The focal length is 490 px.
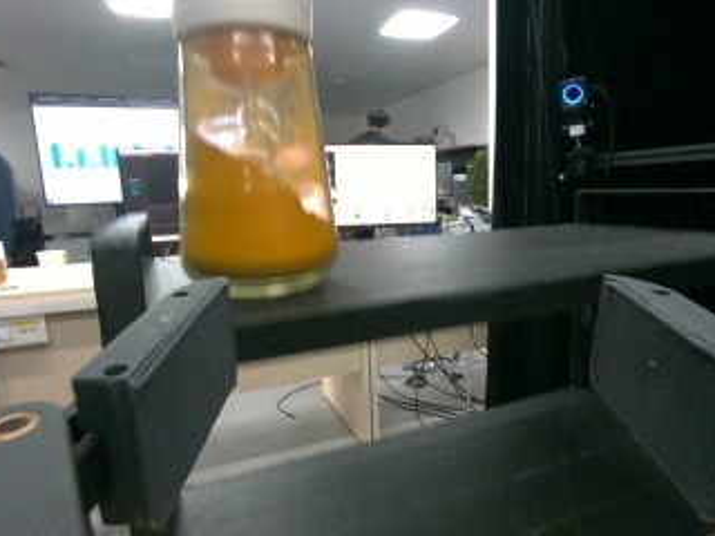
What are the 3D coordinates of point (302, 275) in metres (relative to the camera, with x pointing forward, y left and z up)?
(0.228, 0.025, -0.004)

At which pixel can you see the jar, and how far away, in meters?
(253, 144), 0.214 meters

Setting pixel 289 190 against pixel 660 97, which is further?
pixel 660 97

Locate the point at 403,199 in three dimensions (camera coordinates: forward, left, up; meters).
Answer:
(1.917, -0.183, 0.269)

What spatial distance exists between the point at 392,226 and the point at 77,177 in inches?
115.20

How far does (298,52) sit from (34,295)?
1.331m

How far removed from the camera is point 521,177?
1241 mm

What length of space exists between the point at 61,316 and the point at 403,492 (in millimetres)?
1275

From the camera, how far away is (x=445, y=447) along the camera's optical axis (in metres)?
0.345

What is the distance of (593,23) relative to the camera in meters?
1.096

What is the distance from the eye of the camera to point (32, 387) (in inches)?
51.44

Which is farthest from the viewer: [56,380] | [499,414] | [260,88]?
[56,380]

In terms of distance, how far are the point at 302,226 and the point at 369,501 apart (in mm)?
179

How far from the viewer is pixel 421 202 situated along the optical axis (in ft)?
6.301

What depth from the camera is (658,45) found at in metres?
0.989

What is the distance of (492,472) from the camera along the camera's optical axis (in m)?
0.313

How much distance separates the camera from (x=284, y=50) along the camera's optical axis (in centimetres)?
22.1

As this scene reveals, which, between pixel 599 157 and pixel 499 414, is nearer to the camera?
pixel 499 414
